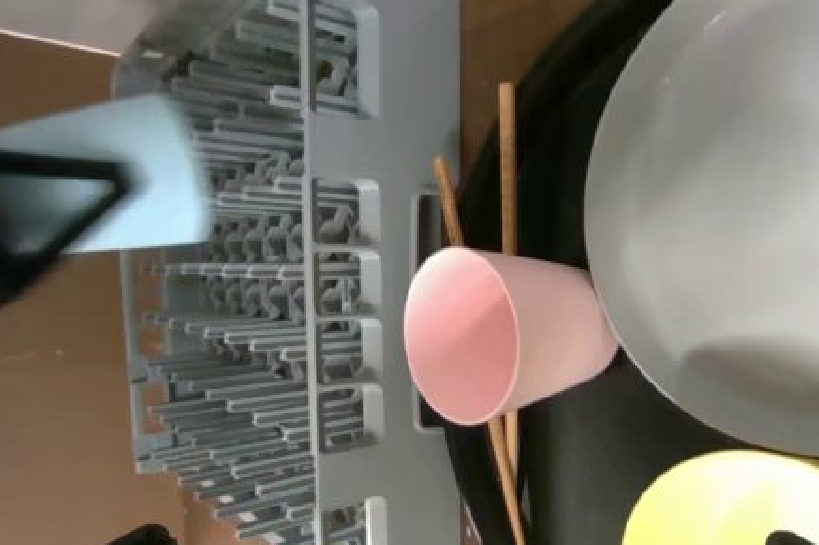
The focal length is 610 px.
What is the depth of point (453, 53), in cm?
37.1
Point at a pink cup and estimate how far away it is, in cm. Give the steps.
Pixel: (483, 337)
Edges: (408, 358), (591, 285)
Span in the image = √((591 − 408)² + (358 − 285)²) = 197 px
Actual span ≈ 9.1 cm
Depth = focal length × actual span ÷ span in the image = 610 × 9.1 ÷ 197 = 28.2 cm
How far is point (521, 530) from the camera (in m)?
0.354
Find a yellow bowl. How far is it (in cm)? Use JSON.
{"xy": [735, 497], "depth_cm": 25.2}
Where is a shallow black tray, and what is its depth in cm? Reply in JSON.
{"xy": [609, 435], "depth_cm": 31.0}
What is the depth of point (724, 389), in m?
0.255
